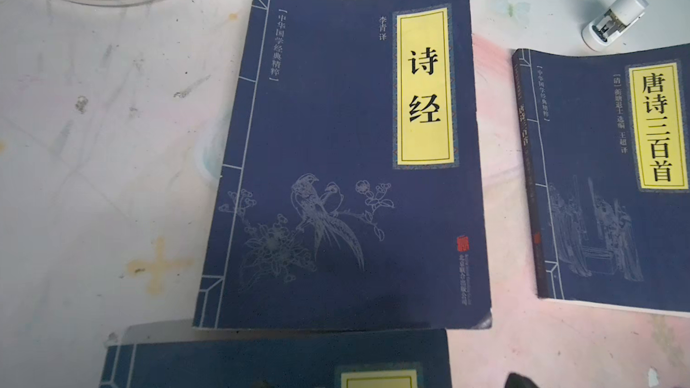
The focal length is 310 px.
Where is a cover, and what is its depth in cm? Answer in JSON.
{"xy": [346, 242], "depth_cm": 14.9}
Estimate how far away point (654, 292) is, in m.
0.195
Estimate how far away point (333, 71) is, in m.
0.175
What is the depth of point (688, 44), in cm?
22.3
